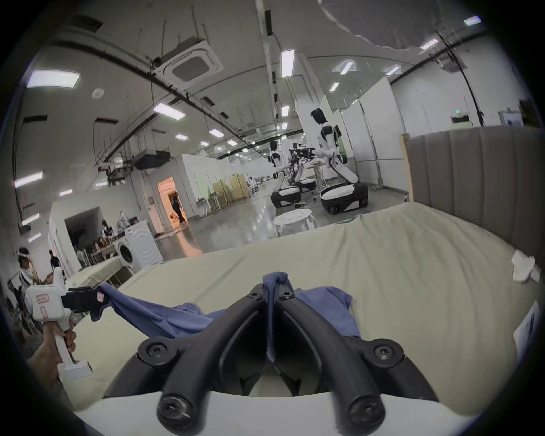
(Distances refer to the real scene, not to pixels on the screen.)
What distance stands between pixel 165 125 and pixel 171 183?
3.014 meters

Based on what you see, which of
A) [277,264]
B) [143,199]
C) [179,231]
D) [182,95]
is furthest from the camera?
[143,199]

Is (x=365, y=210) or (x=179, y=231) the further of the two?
(x=179, y=231)

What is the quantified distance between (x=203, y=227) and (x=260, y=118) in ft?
21.301

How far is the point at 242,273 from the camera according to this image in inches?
23.71

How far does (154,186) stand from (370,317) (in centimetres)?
892.0

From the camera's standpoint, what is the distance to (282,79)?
15.674 ft

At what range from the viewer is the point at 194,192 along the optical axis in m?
6.571

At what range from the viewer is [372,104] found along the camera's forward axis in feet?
6.130

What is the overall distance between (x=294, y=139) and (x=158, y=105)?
6.280 meters

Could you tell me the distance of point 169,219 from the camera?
6.830 m

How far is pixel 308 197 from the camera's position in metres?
3.810

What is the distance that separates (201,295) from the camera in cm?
51.1

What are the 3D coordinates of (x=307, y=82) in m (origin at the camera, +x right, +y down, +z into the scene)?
(1.239, -4.873, 4.339)

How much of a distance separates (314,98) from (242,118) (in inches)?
177.15

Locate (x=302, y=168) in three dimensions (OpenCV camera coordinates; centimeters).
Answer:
(87.1, -146.1, 451.9)

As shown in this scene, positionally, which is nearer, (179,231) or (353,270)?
(353,270)

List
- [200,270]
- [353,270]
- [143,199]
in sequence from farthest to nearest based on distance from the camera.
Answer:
[143,199] > [200,270] > [353,270]

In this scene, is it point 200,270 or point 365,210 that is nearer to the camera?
point 200,270

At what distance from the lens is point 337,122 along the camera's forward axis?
11.434 ft

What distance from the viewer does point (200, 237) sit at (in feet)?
12.045

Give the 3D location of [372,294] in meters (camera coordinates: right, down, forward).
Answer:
(0.234, 0.180, 0.304)

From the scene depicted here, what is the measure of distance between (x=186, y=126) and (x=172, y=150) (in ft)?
4.952
